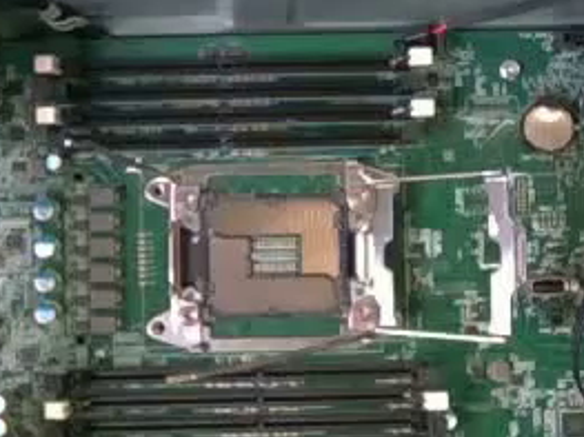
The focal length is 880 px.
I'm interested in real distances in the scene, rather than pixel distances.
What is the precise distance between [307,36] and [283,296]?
4.20 inches

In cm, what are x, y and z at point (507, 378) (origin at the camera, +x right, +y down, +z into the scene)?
(8.7, 6.5, 35.7)

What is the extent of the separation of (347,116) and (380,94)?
16mm

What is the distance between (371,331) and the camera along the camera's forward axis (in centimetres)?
35.4

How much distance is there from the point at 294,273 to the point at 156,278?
56 millimetres

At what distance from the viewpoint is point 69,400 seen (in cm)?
34.3

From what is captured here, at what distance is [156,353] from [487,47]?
18.5 centimetres

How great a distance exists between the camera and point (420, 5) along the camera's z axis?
12.65 inches

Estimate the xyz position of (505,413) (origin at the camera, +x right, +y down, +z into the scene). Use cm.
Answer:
(8.7, 7.9, 35.9)

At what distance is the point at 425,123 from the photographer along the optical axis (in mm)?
354

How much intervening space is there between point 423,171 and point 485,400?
0.097 metres

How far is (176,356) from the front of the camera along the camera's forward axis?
356 millimetres

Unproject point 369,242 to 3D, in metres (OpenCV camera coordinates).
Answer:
(0.031, 0.010, 0.352)

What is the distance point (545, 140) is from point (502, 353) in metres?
0.088

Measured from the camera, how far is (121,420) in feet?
1.157

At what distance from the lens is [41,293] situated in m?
0.355

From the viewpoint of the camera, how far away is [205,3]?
0.319m

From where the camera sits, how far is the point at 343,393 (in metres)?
0.355
